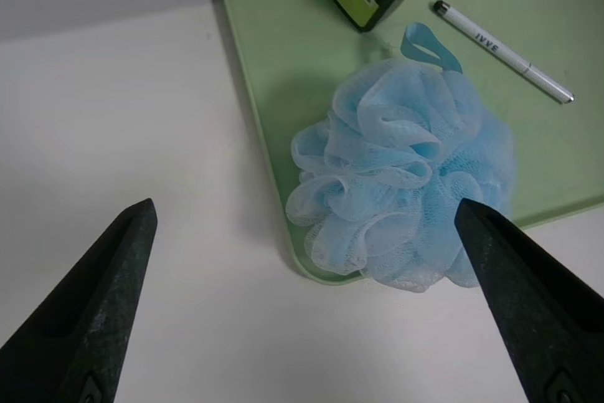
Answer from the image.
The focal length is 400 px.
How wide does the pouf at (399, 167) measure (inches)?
Something like 5.0 inches.
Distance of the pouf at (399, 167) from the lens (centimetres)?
It's roughly 20.3 centimetres from the lens.
